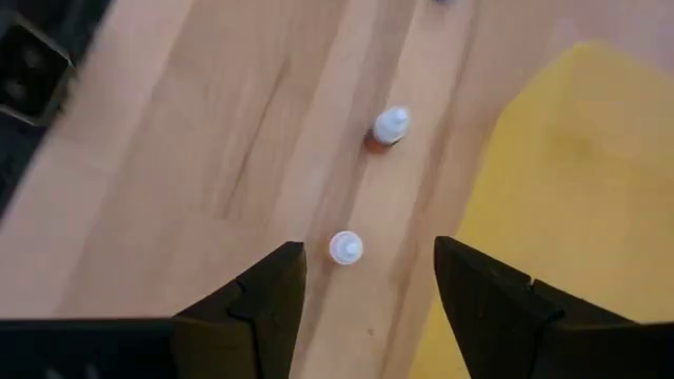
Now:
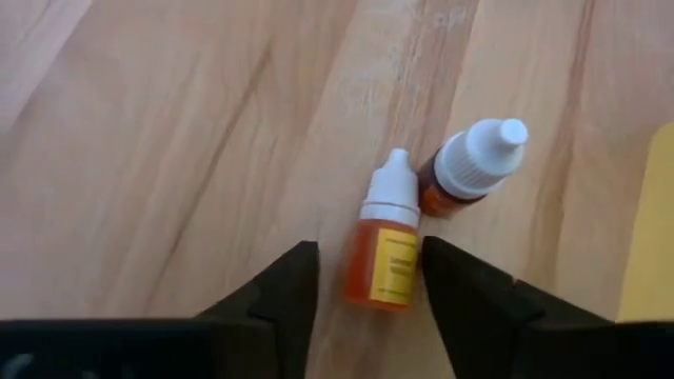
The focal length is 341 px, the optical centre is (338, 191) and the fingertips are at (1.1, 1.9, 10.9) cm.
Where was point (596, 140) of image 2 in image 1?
[468, 114]
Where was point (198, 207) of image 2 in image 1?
[253, 148]
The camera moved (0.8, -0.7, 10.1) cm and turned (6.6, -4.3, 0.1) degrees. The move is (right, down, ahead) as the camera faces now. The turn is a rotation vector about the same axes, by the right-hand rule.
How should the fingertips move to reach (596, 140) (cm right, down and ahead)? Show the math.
Same point in image 1: (468, 114)
Lens distortion: small
Without the rotation = (468, 114) rotated by (-6.6, 4.3, -0.1) degrees = (495, 152)
Parallax in x = 495 - 596 = -101 px
Pixels from centre = 495 - 338 = 157 px
Depth = (focal length * move right - pixels from centre * move ahead) / parallax = (341 * 0.8 - 157 * 10.1) / (-101) = (272.8 - 1585.7) / (-101) = -1312.9 / (-101) = 13.0 cm
Right of the camera = (x - centre x) * depth / focal length = (596 - 338) * 13.0 / 341 = 9.8 cm
Down from the camera = (y - centre y) * depth / focal length = (140 - 191) * 13.0 / 341 = -1.9 cm
From the fingertips = (right, down, depth) - fingertips = (9.8, -1.9, 13.0) - (1.1, 1.9, 10.9) = (8.7, -3.8, 2.1) cm
Between the fingers? no
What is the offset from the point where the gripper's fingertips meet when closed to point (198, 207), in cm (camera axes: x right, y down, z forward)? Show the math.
Same point in image 1: (253, 148)
Lens distortion: small
Without the rotation = (253, 148) rotated by (-6.6, 4.3, -0.1) degrees = (280, 188)
Parallax in x = 280 - 198 = 82 px
Pixels from centre = 280 - 338 = -58 px
Depth = (focal length * move right - pixels from centre * move ahead) / parallax = (341 * 0.8 - (-58) * 10.1) / 82 = (272.8 - (-585.8)) / 82 = 858.6 / 82 = 10.5 cm
Right of the camera = (x - centre x) * depth / focal length = (198 - 338) * 10.5 / 341 = -4.3 cm
Down from the camera = (y - centre y) * depth / focal length = (207 - 191) * 10.5 / 341 = 0.5 cm
From the fingertips = (right, down, depth) - fingertips = (-4.3, 0.5, 10.5) - (1.1, 1.9, 10.9) = (-5.4, -1.4, -0.4) cm
Between the fingers? no
